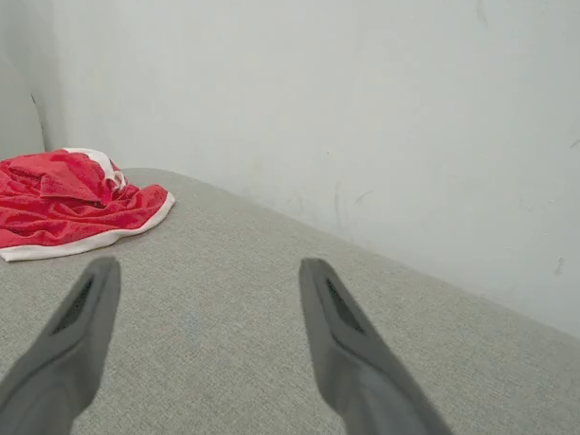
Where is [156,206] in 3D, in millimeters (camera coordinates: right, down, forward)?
(-136, -13, 464)

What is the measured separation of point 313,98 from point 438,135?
17.1cm

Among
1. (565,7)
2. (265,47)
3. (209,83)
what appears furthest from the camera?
(209,83)

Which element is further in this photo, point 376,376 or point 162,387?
point 162,387

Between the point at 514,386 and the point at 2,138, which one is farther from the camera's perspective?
the point at 2,138

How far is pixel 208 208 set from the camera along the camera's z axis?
0.516 meters

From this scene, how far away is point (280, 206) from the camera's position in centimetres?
72.4

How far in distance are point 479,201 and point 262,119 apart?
0.314 m

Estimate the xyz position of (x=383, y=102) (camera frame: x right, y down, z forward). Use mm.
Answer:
(108, -136, 585)

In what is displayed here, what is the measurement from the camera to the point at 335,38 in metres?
0.597

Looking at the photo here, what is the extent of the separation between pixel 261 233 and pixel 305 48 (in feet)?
0.929

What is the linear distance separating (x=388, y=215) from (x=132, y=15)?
22.03 inches

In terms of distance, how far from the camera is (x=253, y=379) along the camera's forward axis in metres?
0.275

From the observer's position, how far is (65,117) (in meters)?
1.040

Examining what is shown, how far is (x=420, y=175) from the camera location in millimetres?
584

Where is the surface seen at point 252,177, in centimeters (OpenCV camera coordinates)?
(-6.0, -6.4, 74.5)

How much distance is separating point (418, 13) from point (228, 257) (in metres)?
0.339

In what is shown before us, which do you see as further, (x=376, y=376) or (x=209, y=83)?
(x=209, y=83)

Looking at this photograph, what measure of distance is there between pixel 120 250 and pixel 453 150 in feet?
1.240

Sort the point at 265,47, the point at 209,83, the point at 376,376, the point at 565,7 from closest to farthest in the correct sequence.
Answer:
1. the point at 376,376
2. the point at 565,7
3. the point at 265,47
4. the point at 209,83

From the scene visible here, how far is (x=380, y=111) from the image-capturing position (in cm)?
59.2

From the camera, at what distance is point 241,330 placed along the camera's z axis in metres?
0.316

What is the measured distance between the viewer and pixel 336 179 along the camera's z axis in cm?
65.5
